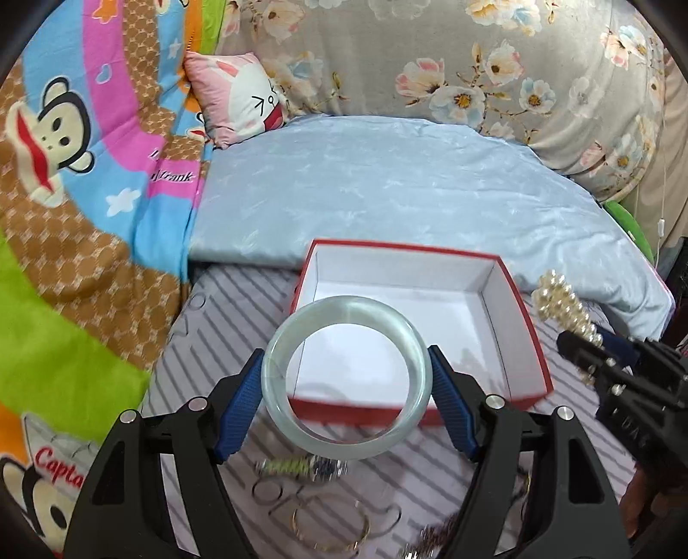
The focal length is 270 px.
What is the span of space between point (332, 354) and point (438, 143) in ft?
2.54

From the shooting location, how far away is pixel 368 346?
0.27 meters

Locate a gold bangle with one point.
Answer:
(331, 533)

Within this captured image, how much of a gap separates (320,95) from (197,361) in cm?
97.8

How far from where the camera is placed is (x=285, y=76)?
76.0cm

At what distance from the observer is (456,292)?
328 millimetres

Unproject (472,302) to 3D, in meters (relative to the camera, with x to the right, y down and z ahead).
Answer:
(0.168, 0.030, 0.315)

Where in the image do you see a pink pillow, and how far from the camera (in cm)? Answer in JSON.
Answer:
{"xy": [241, 99], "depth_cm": 61.5}

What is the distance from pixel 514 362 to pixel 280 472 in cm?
24.9

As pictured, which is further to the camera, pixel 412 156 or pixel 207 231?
pixel 412 156

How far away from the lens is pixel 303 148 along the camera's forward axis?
61.2cm

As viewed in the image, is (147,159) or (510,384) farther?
(147,159)

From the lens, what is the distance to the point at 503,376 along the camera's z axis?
23.6 cm

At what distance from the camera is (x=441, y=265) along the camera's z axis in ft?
0.99

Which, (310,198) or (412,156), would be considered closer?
(310,198)

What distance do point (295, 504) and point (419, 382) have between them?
0.547 feet

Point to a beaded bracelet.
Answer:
(301, 467)

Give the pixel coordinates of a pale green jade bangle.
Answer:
(275, 387)

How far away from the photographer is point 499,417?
2.43 inches

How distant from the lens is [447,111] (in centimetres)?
81.4

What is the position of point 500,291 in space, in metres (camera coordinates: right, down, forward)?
(0.187, 0.014, 0.276)

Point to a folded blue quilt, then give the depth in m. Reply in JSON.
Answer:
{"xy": [387, 185], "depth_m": 0.469}
